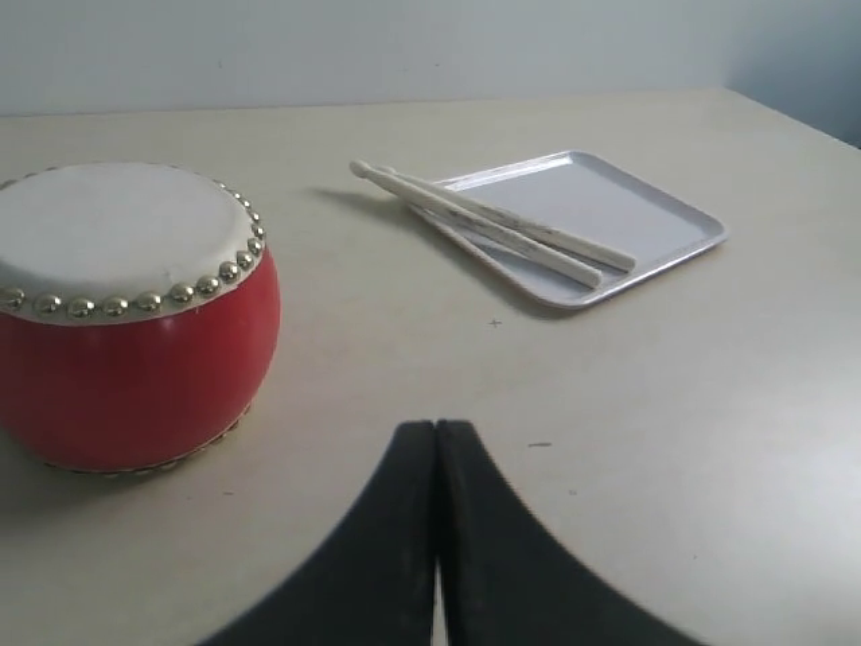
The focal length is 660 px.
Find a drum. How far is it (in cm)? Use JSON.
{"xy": [141, 308], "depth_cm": 25.4}
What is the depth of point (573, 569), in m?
0.073
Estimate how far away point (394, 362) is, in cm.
39.9
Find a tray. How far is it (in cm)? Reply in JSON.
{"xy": [572, 191], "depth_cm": 64.2}
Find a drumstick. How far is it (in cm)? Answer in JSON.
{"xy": [545, 256], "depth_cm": 51.6}
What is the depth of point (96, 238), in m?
0.272
